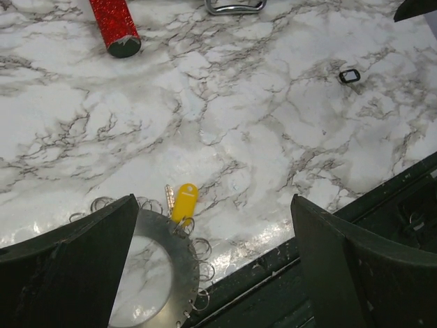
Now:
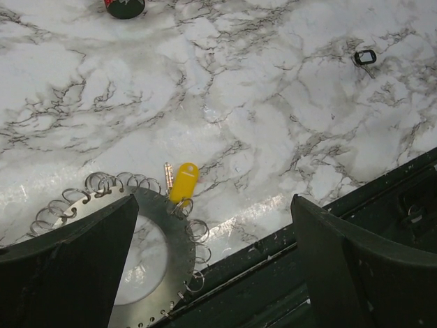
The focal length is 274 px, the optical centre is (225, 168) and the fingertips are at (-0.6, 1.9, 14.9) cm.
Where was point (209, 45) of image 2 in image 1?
[202, 74]
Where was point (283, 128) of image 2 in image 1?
[277, 146]
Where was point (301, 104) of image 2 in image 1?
[292, 122]
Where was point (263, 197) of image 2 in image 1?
[262, 213]
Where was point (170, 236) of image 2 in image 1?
[174, 256]
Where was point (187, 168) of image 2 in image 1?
[187, 188]
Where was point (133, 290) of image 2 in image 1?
[139, 312]
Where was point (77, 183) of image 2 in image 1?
[83, 208]
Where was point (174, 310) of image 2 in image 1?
out of view
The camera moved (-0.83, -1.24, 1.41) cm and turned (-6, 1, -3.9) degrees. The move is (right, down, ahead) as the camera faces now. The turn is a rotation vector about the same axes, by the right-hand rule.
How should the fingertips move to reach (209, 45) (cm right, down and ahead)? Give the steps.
Match in image 1: (202, 74)
Lens distortion: small
Corrected for the turn = (202, 74) rotated by (6, -1, 3.9) degrees = (204, 39)
Parallax in y = 39 − 45 = -6 px, too small to triangulate
Depth ≈ 32.8 cm
Right of the camera = (x − centre x) × depth ÷ focal length = (209 − 225) × 32.8 ÷ 274 = -1.9 cm
Down from the camera = (y − centre y) × depth ÷ focal length = (45 − 168) × 32.8 ÷ 274 = -14.7 cm
From the fingertips = (right, down, depth) − fingertips = (-1.9, -14.7, 32.8) − (-0.6, 1.9, 14.9) = (-1.3, -16.6, 17.9) cm
Between the fingers? no
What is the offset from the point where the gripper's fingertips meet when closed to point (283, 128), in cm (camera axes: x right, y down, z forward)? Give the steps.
Match in image 1: (277, 146)
Lens distortion: small
Corrected for the turn = (277, 146) rotated by (6, -1, 3.9) degrees = (275, 120)
Parallax in x = 275 − 283 = -8 px, too small to triangulate
Depth ≈ 35.2 cm
Right of the camera = (x − centre x) × depth ÷ focal length = (283 − 225) × 35.2 ÷ 274 = 7.5 cm
Down from the camera = (y − centre y) × depth ÷ focal length = (128 − 168) × 35.2 ÷ 274 = -5.1 cm
From the fingertips = (right, down, depth) − fingertips = (7.5, -5.1, 35.2) − (-0.6, 1.9, 14.9) = (8.1, -7.0, 20.3) cm
Between the fingers? no
